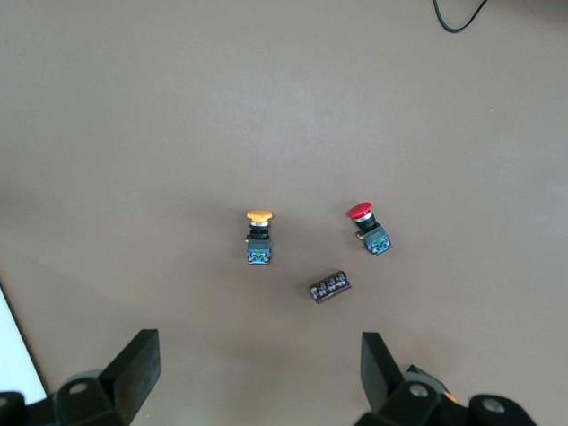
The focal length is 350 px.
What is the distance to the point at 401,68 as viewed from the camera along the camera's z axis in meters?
0.514

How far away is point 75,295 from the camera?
57.6 cm

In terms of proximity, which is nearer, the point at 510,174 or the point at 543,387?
the point at 510,174

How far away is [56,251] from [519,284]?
760 millimetres

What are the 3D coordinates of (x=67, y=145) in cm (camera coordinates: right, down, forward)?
(-33.7, -10.5, 53.9)

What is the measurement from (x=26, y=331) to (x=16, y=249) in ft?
0.469

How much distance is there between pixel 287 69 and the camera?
1.695ft

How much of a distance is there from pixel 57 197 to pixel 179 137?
22.1 cm

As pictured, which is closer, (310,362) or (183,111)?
(183,111)

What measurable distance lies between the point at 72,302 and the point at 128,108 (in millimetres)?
336

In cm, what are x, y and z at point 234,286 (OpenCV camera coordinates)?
(-8.1, 12.1, 56.9)

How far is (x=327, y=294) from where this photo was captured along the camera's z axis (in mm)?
543

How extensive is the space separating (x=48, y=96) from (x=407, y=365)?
2.366 ft

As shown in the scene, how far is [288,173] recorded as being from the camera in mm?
540

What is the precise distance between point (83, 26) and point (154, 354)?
21.79 inches

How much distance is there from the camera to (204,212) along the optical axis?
551mm

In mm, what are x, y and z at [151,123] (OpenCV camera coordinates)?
(-203, -137, 532)

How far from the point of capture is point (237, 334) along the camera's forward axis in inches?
22.89

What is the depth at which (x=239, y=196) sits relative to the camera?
547mm

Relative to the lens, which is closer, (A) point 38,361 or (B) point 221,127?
(B) point 221,127

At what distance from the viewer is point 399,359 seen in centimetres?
58.3
